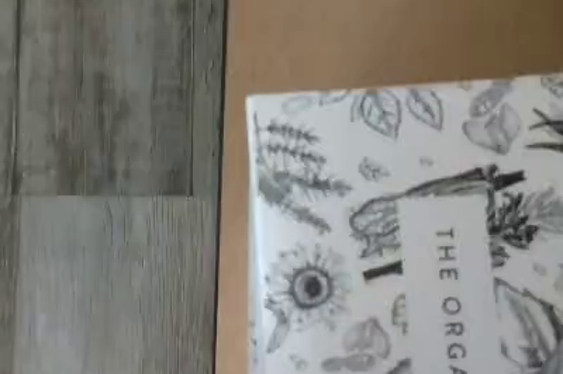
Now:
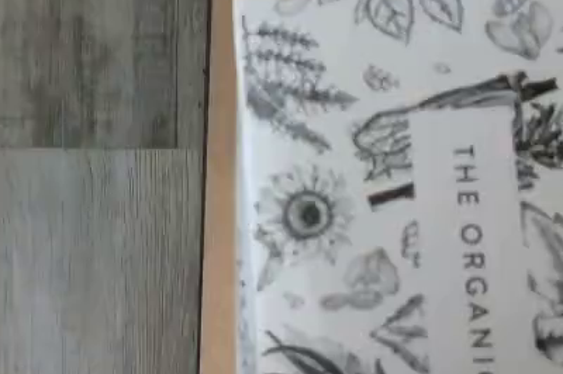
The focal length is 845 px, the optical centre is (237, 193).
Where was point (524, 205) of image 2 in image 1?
[497, 281]
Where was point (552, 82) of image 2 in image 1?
[520, 174]
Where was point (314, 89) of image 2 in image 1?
[316, 178]
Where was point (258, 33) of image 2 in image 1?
[267, 128]
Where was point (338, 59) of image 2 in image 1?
[337, 152]
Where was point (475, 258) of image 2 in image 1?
[455, 326]
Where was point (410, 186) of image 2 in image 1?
[399, 263]
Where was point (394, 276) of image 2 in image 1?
[386, 341]
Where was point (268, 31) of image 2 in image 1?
[276, 127]
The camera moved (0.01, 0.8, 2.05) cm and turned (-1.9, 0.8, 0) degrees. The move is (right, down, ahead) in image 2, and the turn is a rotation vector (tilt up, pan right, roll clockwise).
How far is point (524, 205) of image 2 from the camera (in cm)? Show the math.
Same point in image 1: (497, 281)
Lens distortion: small
With the camera's turn undone = (497, 281) rotated by (1.9, -0.8, 0) degrees = (483, 252)
Parallax in y = 252 - 205 = 47 px
Pixels from centre = 252 - 193 = 59 px
Depth = (focal length · move down - pixels from centre · move ahead) / parallax = (845 · 0.8 - 59 · 2.05) / 47 = (676 - 120.95) / 47 = 555.05 / 47 = 11.8 cm
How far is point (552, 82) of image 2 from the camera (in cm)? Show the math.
Same point in image 1: (520, 174)
Lens distortion: small
With the camera's turn undone = (520, 174) rotated by (1.9, -0.8, 0) degrees = (507, 146)
Parallax in y = 146 - 82 = 64 px
Pixels from centre = 146 - 193 = -47 px
Depth = (focal length · move down - pixels from centre · move ahead) / parallax = (845 · 0.8 - (-47) · 2.05) / 64 = (676 - (-96.35)) / 64 = 772.35 / 64 = 12.1 cm
